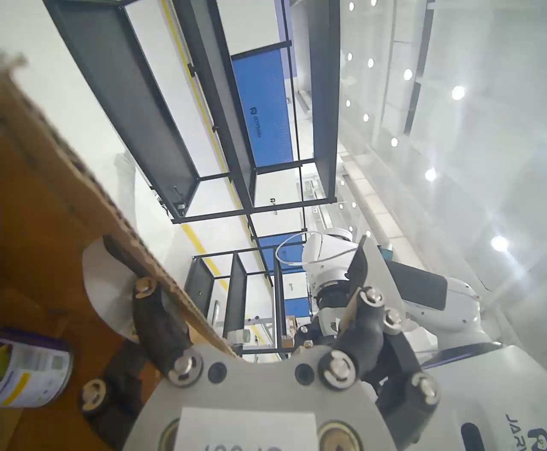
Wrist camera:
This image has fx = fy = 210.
Say whether the spot at pixel (x=370, y=164) is located less than 3.5 metres from the camera that shot this. Answer yes or no.

No.

What's the camera's distance to the spot at pixel (x=480, y=276)? Measure in m. Leave out the unit.

3.33

Where along the depth axis is the spot at pixel (x=230, y=240), counting from the camera? Measure in m. Leave out the unit.

3.07

Camera-to-spot at pixel (x=457, y=258) range? Measure in m. Leave out the unit.

3.74

Say whether the spot at pixel (x=247, y=39) is located less than 1.3 metres from the camera that shot this. Answer yes or no.

No.

What's the straight distance from the spot at pixel (x=97, y=33) over to the spot at pixel (x=457, y=258)? Measure in m. Leave out the unit.

5.47

